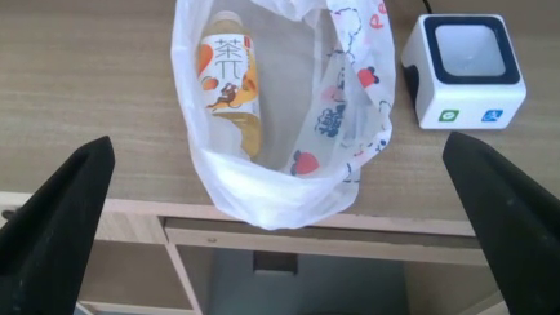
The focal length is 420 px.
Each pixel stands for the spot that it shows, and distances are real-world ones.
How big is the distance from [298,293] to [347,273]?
14.0 centimetres

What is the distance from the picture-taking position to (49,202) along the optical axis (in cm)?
9.5

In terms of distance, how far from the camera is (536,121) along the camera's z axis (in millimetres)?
503

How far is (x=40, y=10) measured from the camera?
0.55 meters

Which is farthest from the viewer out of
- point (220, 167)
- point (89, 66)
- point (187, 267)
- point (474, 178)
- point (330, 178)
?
point (187, 267)

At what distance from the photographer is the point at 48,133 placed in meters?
0.44

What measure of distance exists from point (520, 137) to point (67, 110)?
0.50 metres

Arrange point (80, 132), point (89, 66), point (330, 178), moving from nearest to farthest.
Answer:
point (330, 178)
point (80, 132)
point (89, 66)

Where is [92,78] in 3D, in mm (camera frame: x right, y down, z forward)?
(-221, -93, 486)

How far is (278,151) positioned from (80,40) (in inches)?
11.75

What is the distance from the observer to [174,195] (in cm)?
40.8

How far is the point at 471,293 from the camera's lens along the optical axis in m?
0.82

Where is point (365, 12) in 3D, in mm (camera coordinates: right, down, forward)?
(89, -152, 462)

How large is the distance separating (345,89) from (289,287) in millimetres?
742

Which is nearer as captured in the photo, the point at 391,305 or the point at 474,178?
the point at 474,178

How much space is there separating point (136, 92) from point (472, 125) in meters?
0.37

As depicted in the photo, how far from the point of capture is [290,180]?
326mm

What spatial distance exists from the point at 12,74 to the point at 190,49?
24.9 centimetres

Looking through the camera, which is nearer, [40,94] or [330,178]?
[330,178]

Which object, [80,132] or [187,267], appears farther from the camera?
[187,267]

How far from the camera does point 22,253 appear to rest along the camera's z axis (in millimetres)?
84

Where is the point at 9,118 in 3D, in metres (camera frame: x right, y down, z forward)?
(-0.298, -0.043, 0.444)

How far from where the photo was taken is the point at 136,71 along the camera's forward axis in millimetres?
497
